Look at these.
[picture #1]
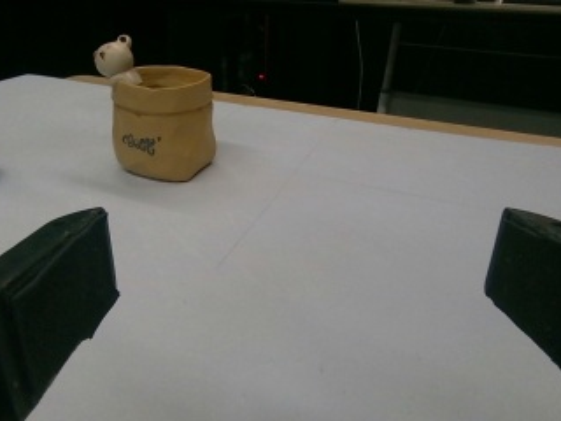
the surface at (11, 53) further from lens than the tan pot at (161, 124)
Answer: yes
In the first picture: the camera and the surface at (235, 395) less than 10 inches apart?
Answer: yes
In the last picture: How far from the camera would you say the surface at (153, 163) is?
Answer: ~11.7 inches
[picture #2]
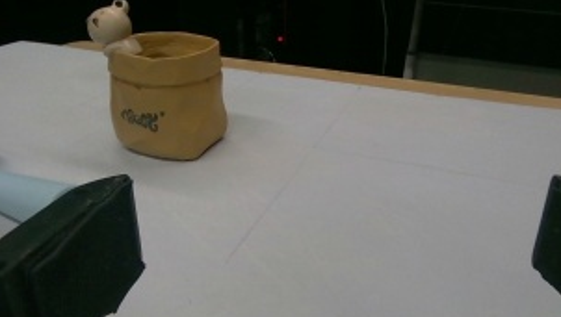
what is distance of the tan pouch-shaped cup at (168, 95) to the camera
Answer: ~10.8 inches
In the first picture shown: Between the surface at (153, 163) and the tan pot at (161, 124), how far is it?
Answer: ~1.4 inches
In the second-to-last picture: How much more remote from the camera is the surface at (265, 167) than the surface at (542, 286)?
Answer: ~10.1 inches
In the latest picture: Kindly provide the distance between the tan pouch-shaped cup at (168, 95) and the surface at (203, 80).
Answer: ~1.0 inches
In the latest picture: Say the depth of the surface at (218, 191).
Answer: ~10.5 inches
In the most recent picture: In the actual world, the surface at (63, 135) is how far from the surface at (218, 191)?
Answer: ~6.3 inches
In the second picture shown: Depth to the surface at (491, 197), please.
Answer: ~10.0 inches
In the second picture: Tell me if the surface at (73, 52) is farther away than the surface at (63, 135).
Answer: yes
